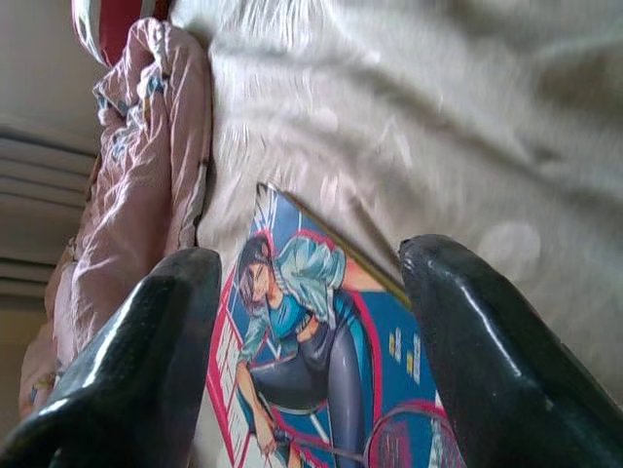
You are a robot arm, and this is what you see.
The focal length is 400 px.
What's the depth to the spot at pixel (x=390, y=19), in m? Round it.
Looking through the camera, the spot at pixel (x=390, y=19) is about 0.19 meters away.
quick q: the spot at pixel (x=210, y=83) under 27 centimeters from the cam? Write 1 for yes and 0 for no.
0
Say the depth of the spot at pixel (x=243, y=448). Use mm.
The distance from the camera to the spot at pixel (x=243, y=448) is 240 millimeters.
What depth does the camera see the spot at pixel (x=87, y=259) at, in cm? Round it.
The spot at pixel (x=87, y=259) lies at roughly 42 centimeters from the camera.
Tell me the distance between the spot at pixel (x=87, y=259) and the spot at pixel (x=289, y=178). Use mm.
A straight line from the spot at pixel (x=87, y=259) to the spot at pixel (x=289, y=178) would be 282 millimeters long.
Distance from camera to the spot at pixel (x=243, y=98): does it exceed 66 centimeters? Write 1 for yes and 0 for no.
0
